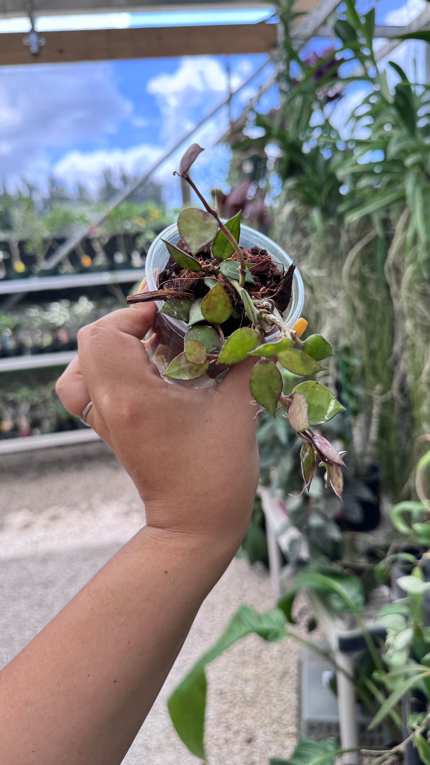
Could you estimate how far the plastic nursery pot seen at (x=177, y=329) is from the camera? Use a full sentence. The range from the camera to the plastic nursery pot seen at (x=177, y=329) is 304 millimetres.
camera to pixel (x=165, y=431) distance pls
Use a full sentence. From the viewpoint of this photo, pixel (x=165, y=431) is 278 millimetres away.
what is distance between pixel (x=165, y=431) and the plastic nursery pot seen at (x=177, y=329)
Use a full sentence. The actual distance between pixel (x=165, y=431) and the plastic nursery pot seen at (x=177, y=329) is close to 52 millimetres.
Determine the distance from pixel (x=3, y=617) to pixel (x=10, y=618). Use a full sentence. Pixel (x=3, y=617) and pixel (x=10, y=618) are 4 millimetres apart.
Distance of pixel (x=95, y=334) from the lens? Use a full sentence. In camera coordinates, pixel (x=95, y=334) has a depth of 290 millimetres.
